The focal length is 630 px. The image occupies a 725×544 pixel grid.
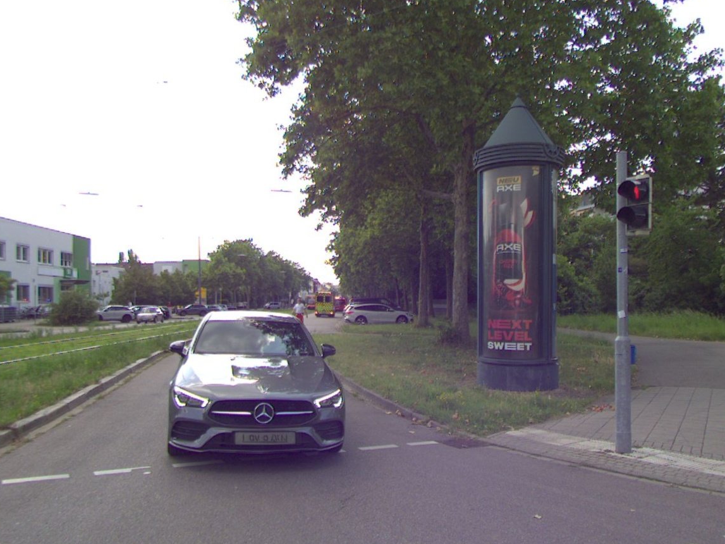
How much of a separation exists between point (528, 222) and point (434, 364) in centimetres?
457

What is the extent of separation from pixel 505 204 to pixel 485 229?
639 millimetres

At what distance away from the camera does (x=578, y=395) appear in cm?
1128

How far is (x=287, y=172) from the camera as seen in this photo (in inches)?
847

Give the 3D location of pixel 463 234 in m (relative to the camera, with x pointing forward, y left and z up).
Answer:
(19.25, -3.07, 1.09)

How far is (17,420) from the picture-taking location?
724 centimetres

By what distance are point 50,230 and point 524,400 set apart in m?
68.0

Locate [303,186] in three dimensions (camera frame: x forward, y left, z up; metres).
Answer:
(24.01, 2.24, 3.10)

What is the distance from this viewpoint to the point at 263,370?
20.8 feet

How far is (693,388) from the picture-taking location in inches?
482

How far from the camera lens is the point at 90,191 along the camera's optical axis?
38533mm

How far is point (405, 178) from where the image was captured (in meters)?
24.4

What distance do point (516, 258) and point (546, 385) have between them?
2.29 metres

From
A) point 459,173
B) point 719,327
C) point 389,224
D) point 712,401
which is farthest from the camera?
point 389,224

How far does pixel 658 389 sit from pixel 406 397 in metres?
5.53

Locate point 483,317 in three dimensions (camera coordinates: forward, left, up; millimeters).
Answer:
(12086, -2316, -840)

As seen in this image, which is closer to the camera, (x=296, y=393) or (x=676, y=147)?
(x=296, y=393)

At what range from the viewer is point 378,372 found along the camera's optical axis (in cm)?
1286

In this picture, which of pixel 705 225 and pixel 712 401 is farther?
pixel 705 225

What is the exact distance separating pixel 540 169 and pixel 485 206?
118 cm

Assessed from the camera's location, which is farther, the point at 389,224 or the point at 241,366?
the point at 389,224

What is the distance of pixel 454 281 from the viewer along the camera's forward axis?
63.4 feet

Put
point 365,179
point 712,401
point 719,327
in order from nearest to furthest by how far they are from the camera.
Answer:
point 712,401 → point 365,179 → point 719,327
